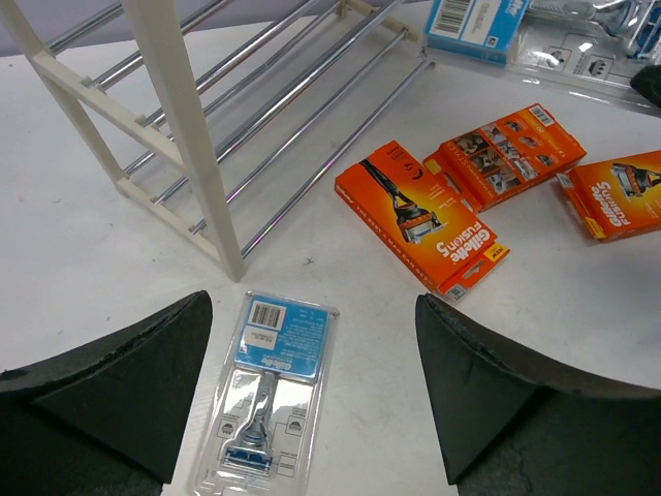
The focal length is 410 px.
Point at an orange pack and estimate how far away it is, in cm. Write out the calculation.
Pixel: (416, 214)
Edge pixels: (364, 160), (479, 279)
Apparent size = √((479 − 364)² + (279 − 160)²) = 165 px
True size ≈ 19.2 cm
Distance = focal length × true size ÷ apparent size = 410 × 19.2 ÷ 165 = 47.7 cm
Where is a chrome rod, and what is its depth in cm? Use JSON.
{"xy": [292, 200], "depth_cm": 48.8}
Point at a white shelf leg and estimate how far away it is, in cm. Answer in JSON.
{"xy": [155, 21], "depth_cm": 17.2}
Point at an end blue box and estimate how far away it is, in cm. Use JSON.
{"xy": [471, 28], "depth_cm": 30.3}
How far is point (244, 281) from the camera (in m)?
0.443
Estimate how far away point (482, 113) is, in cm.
57.7
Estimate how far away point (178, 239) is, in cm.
45.8
